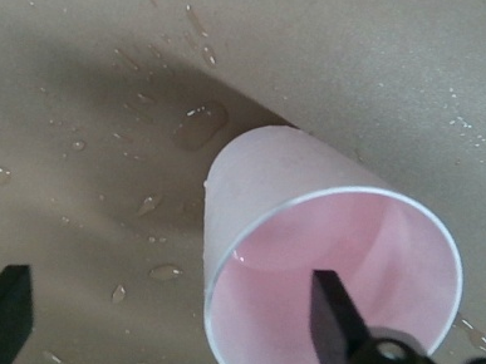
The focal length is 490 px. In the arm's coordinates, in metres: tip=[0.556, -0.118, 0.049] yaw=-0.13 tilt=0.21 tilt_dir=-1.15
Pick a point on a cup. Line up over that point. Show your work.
Cup: pixel (299, 185)
Spot straight below the gripper: (164, 217)
Offset right in the image ≈ 0.037 m
Offset up in the image ≈ 0.046 m
Image right, in the arm's axes = (cos(yaw), sin(yaw)) = (cos(-0.13), sin(-0.13)) = (0.992, -0.130)
Image up, in the arm's axes = (-sin(yaw), cos(yaw)) = (0.130, 0.992)
Move = offset right × image right + offset up × image up = 0.037 × (0.992, -0.130) + 0.046 × (0.130, 0.992) = (0.043, 0.041) m
Goal = tip + move = (0.556, -0.118) + (0.043, 0.041) = (0.599, -0.077) m
Distance to move = √(0.043² + 0.041²) = 0.059 m
Lined up before the move (within 0.02 m)? 0.059 ≥ 0.02, so no
